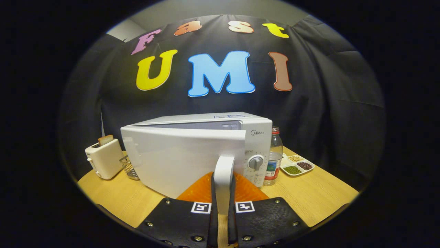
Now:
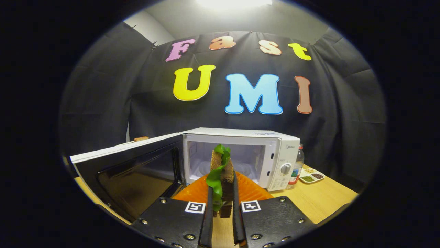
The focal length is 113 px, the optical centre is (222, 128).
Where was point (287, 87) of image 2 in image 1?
[260, 63]
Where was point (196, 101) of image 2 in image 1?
[159, 89]
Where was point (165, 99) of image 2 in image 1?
[129, 92]
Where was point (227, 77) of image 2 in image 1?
[190, 59]
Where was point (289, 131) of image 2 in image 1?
[267, 112]
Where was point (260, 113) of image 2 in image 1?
[228, 92]
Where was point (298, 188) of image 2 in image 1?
[280, 183]
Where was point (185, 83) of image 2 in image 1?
[147, 73]
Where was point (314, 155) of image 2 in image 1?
[299, 139]
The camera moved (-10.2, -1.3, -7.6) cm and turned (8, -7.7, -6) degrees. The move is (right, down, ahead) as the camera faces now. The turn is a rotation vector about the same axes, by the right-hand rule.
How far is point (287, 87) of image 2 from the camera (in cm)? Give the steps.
Same point in image 1: (260, 63)
Lens distortion: too large to triangulate
Depth ≈ 60.1 cm
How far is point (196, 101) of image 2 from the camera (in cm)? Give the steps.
Same point in image 1: (159, 89)
Lens distortion: too large to triangulate
Depth ≈ 70.1 cm
